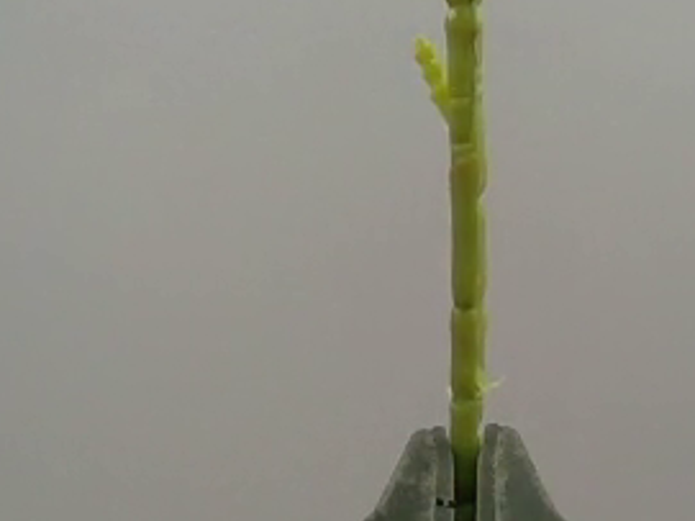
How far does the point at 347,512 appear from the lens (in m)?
0.594

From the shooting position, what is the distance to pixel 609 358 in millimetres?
571

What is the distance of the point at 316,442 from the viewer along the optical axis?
0.601 meters

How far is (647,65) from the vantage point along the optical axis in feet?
1.896

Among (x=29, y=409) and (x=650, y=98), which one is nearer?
(x=650, y=98)

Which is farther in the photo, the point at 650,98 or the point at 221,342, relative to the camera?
the point at 221,342

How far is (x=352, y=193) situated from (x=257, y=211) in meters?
0.058

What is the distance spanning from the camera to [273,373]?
60.9cm

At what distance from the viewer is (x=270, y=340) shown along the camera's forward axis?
24.03 inches

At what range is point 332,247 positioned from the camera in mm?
607

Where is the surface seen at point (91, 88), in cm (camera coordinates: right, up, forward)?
(-15.2, 10.3, 63.8)

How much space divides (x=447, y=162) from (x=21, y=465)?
0.316m

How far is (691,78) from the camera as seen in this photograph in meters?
0.573

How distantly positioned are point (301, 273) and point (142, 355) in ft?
0.357

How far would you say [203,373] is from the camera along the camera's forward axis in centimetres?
61.7

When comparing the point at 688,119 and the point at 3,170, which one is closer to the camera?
the point at 688,119

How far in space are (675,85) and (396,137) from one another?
166 mm

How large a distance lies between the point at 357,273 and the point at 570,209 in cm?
13.1

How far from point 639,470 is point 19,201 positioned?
1.332ft

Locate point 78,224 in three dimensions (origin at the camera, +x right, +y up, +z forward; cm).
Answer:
(-16.1, 2.1, 63.6)

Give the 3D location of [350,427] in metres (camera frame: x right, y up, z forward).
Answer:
(0.002, -0.099, 0.598)
